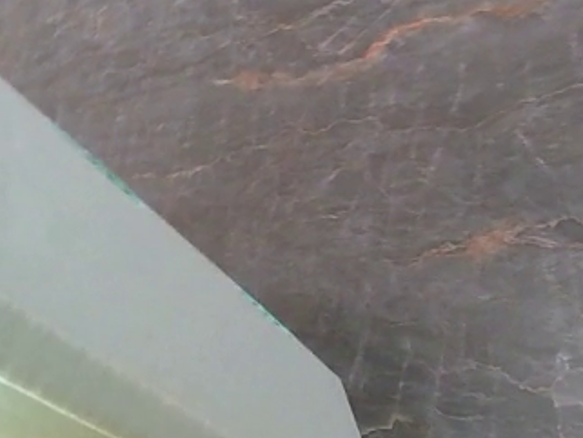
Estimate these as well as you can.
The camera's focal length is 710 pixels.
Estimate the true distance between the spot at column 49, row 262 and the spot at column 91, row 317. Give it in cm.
0.9 cm
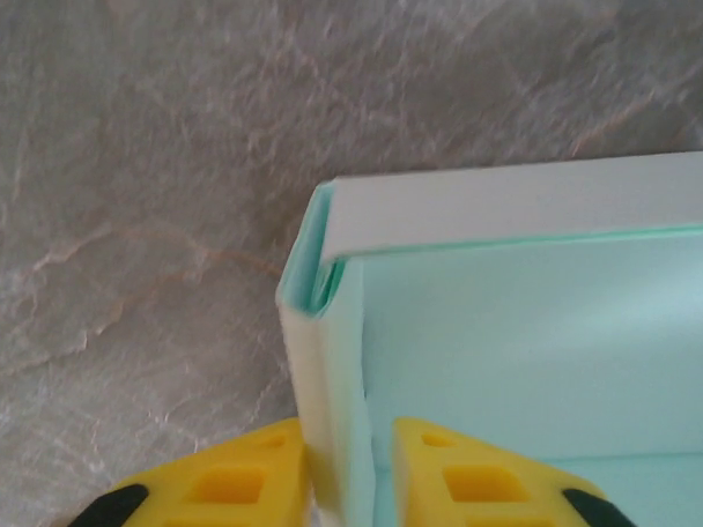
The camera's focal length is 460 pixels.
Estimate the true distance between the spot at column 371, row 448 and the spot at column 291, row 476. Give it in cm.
7.2 cm
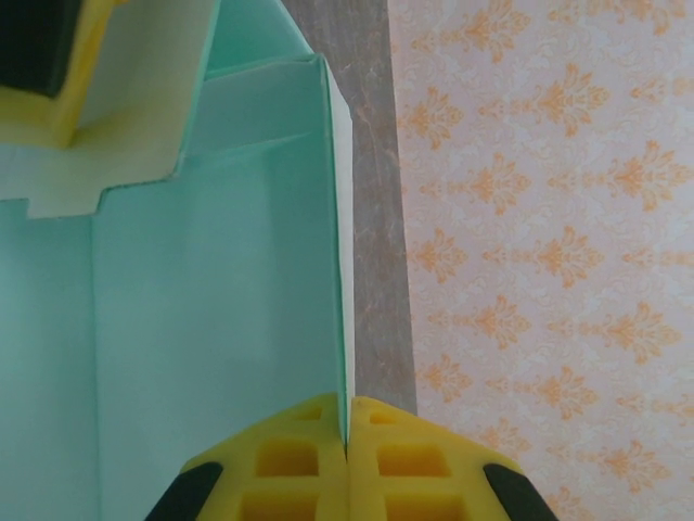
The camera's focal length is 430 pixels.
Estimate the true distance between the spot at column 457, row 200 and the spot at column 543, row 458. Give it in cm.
29.8 cm
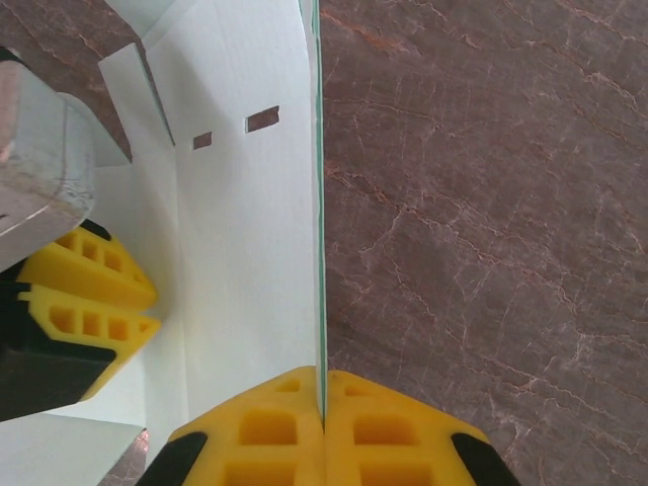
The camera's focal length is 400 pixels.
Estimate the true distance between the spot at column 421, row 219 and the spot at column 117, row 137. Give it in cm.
20.8 cm
